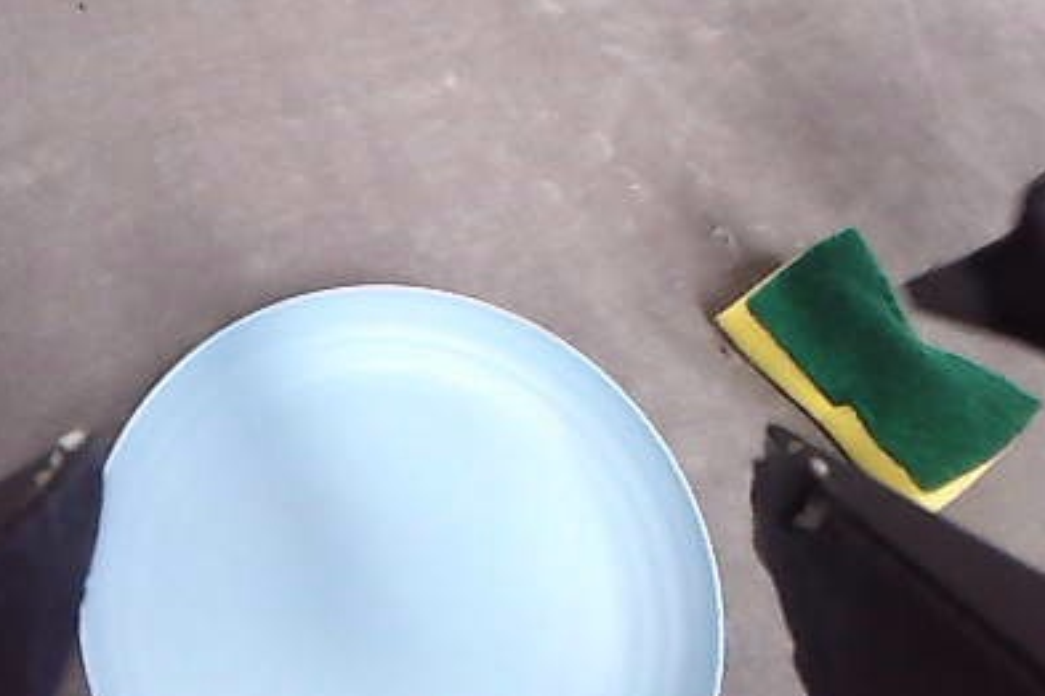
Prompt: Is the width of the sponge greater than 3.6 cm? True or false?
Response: true

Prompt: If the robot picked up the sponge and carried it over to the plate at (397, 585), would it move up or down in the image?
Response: down

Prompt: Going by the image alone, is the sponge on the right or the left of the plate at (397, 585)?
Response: right

